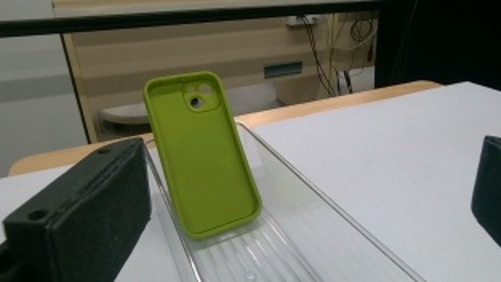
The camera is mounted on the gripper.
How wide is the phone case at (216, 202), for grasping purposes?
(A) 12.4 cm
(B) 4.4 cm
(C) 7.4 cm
C
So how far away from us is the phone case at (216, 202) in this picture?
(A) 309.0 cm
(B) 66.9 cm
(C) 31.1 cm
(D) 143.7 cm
C
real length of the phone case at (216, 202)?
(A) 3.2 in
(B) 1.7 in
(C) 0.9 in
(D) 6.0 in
D
